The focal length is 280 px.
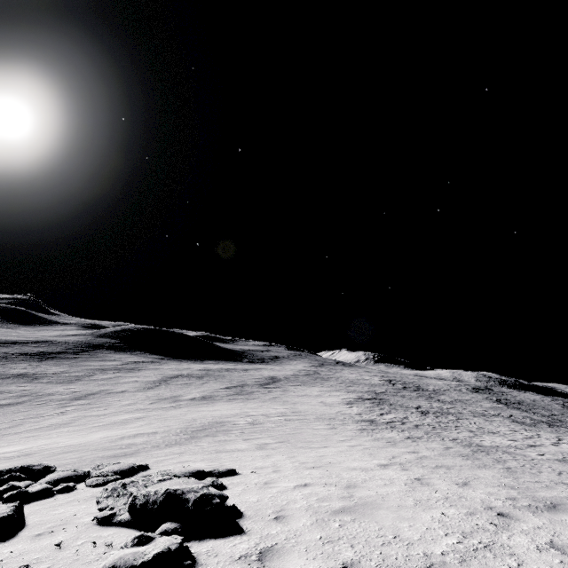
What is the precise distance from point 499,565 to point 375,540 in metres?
1.52

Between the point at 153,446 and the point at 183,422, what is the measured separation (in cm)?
880

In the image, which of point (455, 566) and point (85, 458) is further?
point (85, 458)

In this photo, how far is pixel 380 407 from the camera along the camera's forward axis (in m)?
35.1

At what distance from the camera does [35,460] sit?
44.2ft

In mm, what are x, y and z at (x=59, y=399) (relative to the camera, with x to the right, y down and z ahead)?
(-28332, 14643, 35906)

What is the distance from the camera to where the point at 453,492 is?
6688mm

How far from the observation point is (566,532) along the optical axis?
457 centimetres

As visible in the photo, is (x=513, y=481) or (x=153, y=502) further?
(x=513, y=481)

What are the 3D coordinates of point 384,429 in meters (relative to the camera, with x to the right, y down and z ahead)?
(7.11, 10.31, 20.05)

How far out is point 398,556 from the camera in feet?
12.4

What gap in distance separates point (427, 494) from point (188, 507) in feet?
17.2

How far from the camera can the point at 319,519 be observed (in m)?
5.02

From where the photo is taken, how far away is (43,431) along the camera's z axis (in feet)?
73.4

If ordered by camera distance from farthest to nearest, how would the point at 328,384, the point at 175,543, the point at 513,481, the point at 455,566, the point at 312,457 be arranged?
the point at 328,384
the point at 312,457
the point at 513,481
the point at 175,543
the point at 455,566

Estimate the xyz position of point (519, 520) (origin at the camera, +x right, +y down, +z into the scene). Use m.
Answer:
(4.17, 4.18, 5.02)

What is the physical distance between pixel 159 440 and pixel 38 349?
77266 millimetres

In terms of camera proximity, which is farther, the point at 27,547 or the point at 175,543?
the point at 27,547

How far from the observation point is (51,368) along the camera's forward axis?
55.7 m

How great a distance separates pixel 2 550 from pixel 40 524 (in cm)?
110

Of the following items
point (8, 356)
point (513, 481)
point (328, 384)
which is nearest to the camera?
point (513, 481)

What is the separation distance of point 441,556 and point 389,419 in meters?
25.5

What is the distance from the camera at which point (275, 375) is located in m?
62.8
